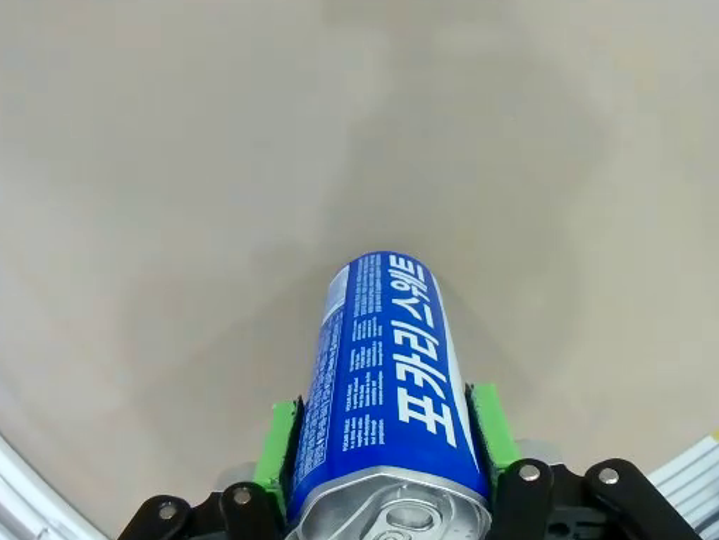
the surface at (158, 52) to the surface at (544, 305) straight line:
219 mm
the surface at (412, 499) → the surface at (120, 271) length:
197 mm
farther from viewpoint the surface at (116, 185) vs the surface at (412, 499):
the surface at (116, 185)
